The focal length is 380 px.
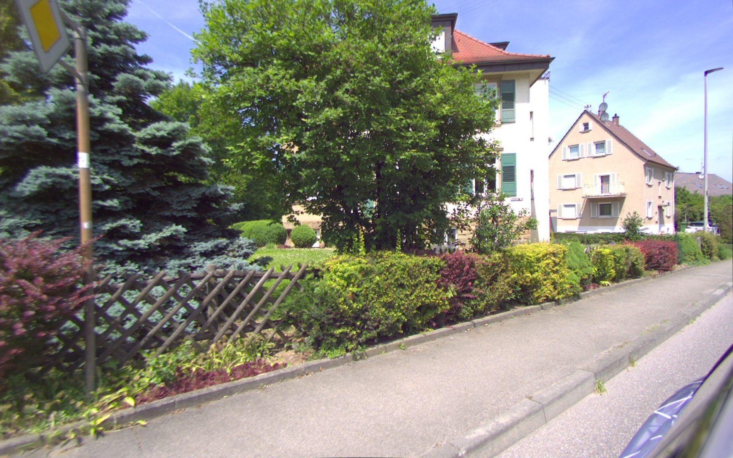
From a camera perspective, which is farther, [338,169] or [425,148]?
[425,148]

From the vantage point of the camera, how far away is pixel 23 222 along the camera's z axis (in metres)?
3.80

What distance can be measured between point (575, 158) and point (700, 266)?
24955 mm

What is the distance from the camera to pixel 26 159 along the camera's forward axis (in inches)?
167

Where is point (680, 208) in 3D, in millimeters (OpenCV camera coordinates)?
(33963, -1619, 40417)

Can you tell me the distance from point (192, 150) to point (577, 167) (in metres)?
38.4

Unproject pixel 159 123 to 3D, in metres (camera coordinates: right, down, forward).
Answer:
(-2.52, -1.21, 4.72)

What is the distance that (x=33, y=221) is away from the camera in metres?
3.85

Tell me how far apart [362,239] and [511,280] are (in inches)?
88.9

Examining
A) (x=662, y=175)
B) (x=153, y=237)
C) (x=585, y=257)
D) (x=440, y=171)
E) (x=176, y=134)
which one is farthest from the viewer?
(x=662, y=175)

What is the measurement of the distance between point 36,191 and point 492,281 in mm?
5830

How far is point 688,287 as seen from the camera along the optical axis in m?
8.67

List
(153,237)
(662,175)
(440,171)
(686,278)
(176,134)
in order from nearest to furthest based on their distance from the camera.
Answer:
(153,237)
(176,134)
(440,171)
(686,278)
(662,175)

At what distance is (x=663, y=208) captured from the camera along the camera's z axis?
35316mm

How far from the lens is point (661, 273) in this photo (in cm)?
1045

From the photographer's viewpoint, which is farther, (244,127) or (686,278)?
(686,278)

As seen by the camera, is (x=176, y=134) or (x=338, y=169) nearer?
(x=338, y=169)

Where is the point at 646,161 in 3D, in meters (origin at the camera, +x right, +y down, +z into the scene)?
(23.70, -5.07, 31.48)

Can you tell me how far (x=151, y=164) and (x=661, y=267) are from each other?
1332 cm

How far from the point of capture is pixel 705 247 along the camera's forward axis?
15.7 metres

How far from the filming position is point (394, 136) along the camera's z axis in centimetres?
406

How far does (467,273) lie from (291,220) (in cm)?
235

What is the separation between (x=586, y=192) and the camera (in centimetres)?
3437
